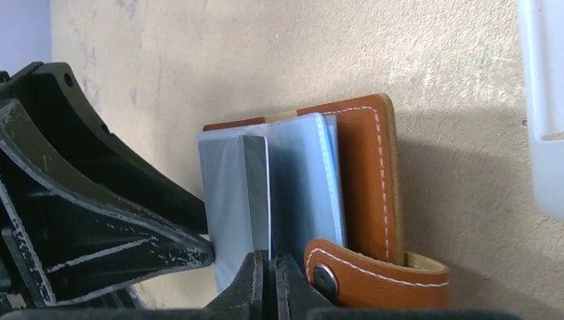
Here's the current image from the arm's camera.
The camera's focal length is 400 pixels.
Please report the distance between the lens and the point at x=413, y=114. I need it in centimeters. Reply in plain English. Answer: From where the picture was taken, the point at x=413, y=114 is about 13.9 centimeters away.
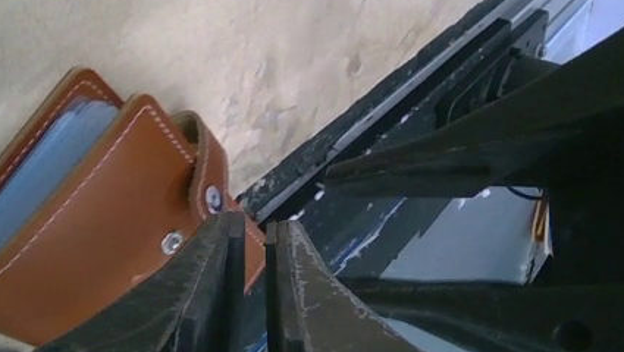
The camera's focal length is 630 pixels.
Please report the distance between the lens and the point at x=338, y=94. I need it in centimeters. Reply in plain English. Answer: From where the picture was taken, the point at x=338, y=94 is about 31.5 centimeters away.
